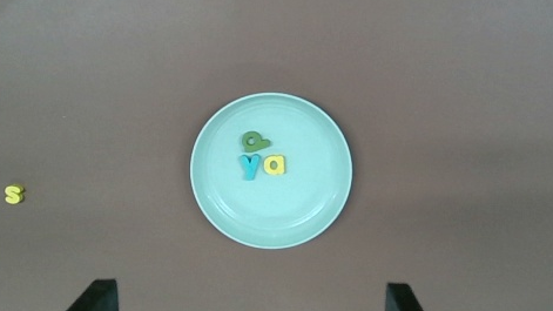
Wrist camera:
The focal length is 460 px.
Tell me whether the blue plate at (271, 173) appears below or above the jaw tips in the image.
Above
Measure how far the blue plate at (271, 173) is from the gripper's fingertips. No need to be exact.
About 0.41 metres
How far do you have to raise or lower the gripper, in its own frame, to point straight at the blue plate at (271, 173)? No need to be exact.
0.05 metres down
